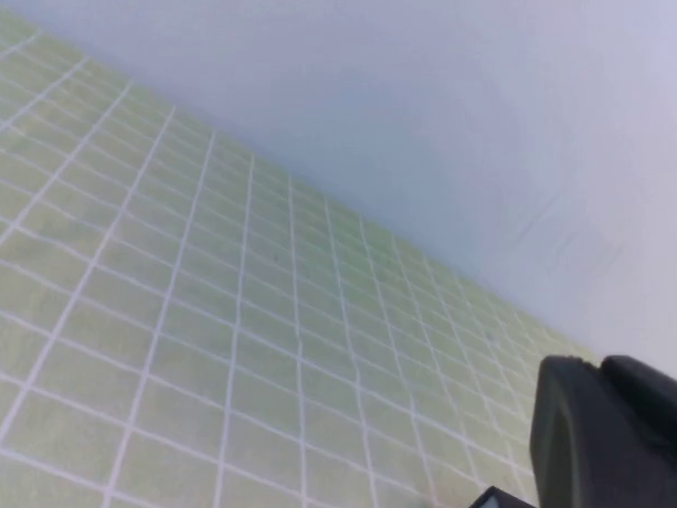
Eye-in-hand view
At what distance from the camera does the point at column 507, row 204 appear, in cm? 76.5 cm
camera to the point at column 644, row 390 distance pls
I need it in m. 0.097 m
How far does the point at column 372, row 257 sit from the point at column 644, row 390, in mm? 582 mm
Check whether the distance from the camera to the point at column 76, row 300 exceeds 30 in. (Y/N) N
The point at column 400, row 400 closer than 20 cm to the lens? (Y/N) N
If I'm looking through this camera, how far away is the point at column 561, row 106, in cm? 71.3 cm
